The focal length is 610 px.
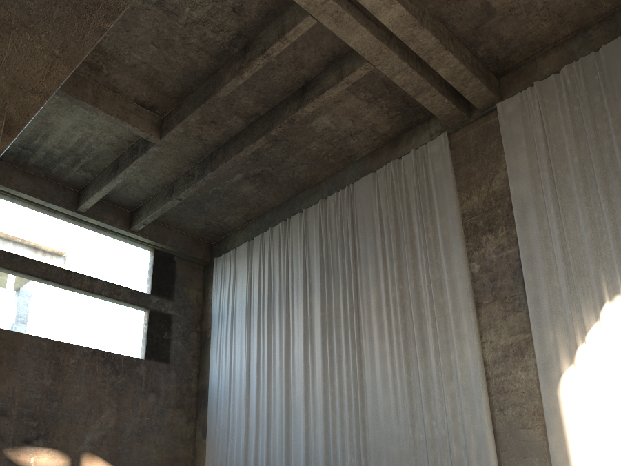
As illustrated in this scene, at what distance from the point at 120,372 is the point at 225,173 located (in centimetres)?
541

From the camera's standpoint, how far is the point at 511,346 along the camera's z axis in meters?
9.81

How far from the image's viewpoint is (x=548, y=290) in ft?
31.2

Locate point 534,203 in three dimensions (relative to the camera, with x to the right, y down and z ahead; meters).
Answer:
(3.77, -0.49, 10.26)

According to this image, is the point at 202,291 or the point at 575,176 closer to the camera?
the point at 575,176

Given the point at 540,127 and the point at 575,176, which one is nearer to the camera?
the point at 575,176

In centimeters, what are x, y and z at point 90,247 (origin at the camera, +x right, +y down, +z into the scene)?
(-1464, 103, 4075)

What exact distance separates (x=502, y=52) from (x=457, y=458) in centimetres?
726

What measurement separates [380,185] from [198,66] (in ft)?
14.3

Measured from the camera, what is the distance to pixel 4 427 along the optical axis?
12131 mm

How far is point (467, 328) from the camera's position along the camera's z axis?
407 inches

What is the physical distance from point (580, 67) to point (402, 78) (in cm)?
299

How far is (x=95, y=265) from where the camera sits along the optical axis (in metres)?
40.5

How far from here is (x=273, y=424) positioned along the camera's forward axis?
13.0 meters

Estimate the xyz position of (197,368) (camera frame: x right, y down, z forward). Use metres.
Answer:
(-3.05, 3.64, 16.05)

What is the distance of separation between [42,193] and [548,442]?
12.1 metres

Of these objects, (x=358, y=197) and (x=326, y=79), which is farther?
(x=358, y=197)

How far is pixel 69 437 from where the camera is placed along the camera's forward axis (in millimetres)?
12969

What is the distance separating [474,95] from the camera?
11616 mm

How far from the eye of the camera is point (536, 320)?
9482 mm

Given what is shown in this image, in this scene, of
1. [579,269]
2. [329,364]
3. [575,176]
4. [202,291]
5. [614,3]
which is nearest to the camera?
[579,269]

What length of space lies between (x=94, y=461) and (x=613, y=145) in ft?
39.6

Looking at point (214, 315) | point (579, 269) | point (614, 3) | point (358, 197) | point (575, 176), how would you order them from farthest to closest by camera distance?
point (214, 315) → point (358, 197) → point (614, 3) → point (575, 176) → point (579, 269)
